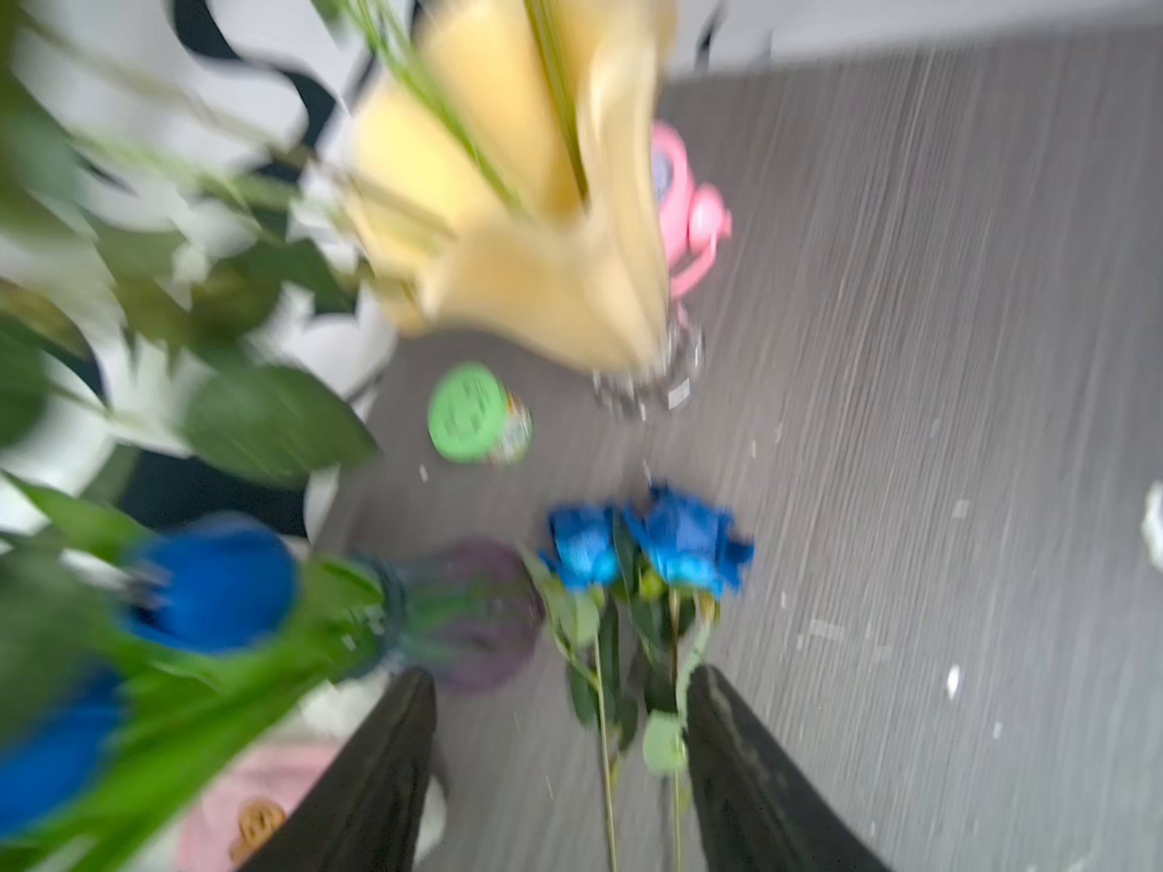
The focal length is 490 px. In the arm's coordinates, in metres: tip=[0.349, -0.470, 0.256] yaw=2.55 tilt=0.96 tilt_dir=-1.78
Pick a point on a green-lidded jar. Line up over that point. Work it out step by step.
Green-lidded jar: at (477, 414)
Spot straight below the gripper: (740, 654)
Offset right in the image ≈ -0.158 m
Offset up in the image ≈ 0.154 m
Image right, in the arm's axes = (cos(yaw), sin(yaw)) = (cos(2.55), sin(2.55)) = (-0.830, 0.558)
Image up, in the arm's axes = (-sin(yaw), cos(yaw)) = (-0.558, -0.830)
Move = offset right × image right + offset up × image up = -0.158 × (-0.830, 0.558) + 0.154 × (-0.558, -0.830) = (0.045, -0.216) m
New position = tip + move = (0.349, -0.470) + (0.045, -0.216) = (0.394, -0.686) m
Distance to move = √(0.045² + (-0.216)²) = 0.221 m
Lined up before moving (within 0.02 m)? 0.221 ≥ 0.02, so no
